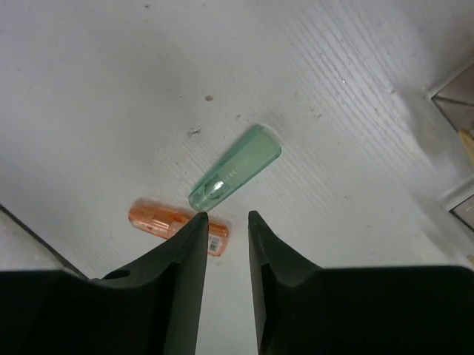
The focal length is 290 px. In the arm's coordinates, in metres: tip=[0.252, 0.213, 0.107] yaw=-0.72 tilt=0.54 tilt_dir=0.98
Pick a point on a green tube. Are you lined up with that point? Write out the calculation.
Green tube: at (235, 177)
Spot straight below the gripper: (239, 174)
Error right in the picture ≈ -0.002 m
Error up in the picture ≈ -0.003 m
Picture right, in the arm's axes = (cos(yaw), sin(yaw)) = (cos(-0.72), sin(-0.72)) = (0.752, -0.659)
Picture up, in the arm's axes = (-sin(yaw), cos(yaw)) = (0.659, 0.752)
Move = error right · picture right + error up · picture up = -0.002 · (0.752, -0.659) + (-0.003) · (0.659, 0.752) = (-0.003, -0.001) m
Target = tip + move = (0.252, 0.213) + (-0.003, -0.001) = (0.249, 0.212) m
Length of the move = √((-0.003)² + (-0.001)²) = 0.003 m
Lined up (within 0.02 m)? 0.003 < 0.02, so yes
